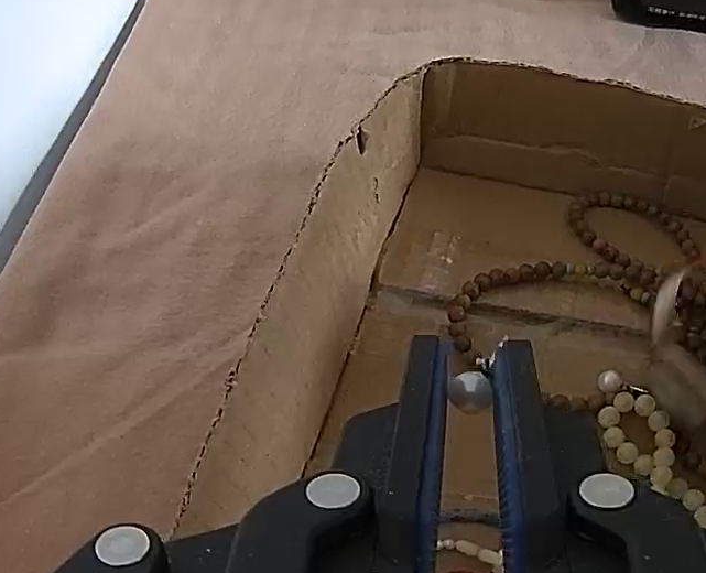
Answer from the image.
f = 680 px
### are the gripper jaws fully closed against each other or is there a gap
there's a gap between them

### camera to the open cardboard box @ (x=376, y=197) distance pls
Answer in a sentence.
By my estimate, the open cardboard box @ (x=376, y=197) is 11.0 in from the camera.

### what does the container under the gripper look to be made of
corrugated cardboard

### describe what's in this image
A black gripper with blue-lined jaws reaches over an open cardboard box holding brown and pale yellow beaded jewelry, with a shiny grey bead at the jaws and a pinkish-tan cloth beneath the box.

